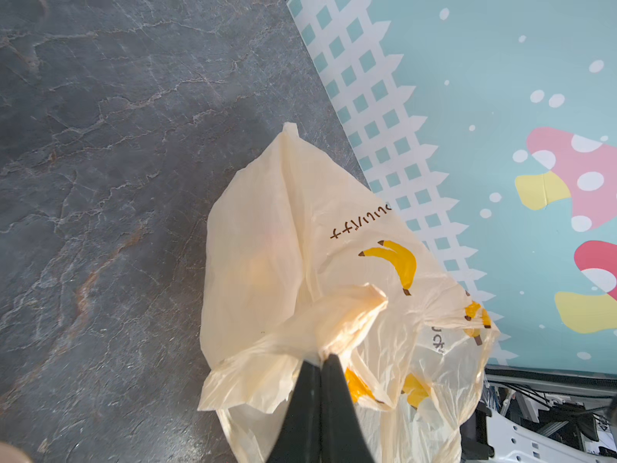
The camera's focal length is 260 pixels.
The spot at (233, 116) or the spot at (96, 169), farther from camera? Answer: spot at (233, 116)
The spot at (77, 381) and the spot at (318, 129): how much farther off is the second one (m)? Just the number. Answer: 0.29
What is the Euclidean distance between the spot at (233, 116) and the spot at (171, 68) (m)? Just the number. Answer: 0.09
